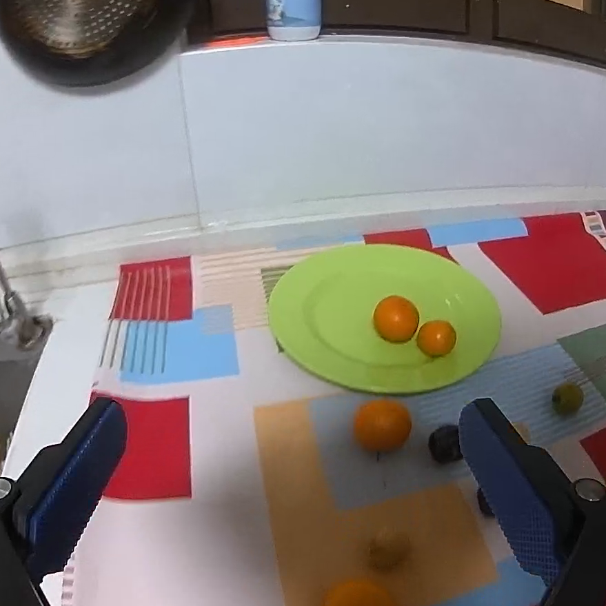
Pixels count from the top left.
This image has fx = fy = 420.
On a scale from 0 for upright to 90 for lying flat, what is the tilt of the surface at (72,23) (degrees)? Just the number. 5
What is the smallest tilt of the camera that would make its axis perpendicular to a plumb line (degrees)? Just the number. 37
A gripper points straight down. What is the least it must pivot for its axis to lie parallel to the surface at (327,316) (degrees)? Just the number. 85
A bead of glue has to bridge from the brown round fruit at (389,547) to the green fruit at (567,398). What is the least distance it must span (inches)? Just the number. 6
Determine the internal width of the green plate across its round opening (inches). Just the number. 8
